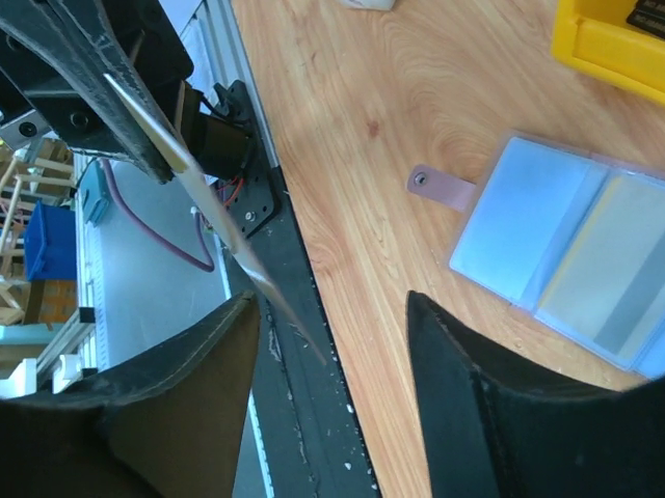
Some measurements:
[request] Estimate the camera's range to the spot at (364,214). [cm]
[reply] 38.1 cm.
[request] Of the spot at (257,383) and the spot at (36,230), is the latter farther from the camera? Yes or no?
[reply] Yes.
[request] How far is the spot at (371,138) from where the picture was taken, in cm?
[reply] 38.6 cm.
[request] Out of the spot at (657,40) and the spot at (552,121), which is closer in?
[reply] The spot at (657,40).
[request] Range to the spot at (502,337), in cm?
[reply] 28.4 cm.
